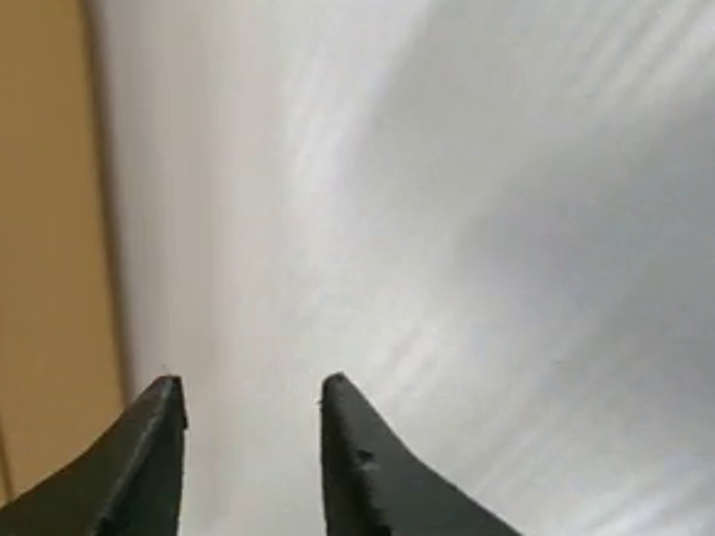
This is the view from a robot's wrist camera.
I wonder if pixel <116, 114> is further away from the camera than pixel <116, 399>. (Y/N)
N

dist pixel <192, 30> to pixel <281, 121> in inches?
Estimated: 1.1 inches.

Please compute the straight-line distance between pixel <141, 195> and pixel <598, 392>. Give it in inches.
Looks like 4.7 inches.

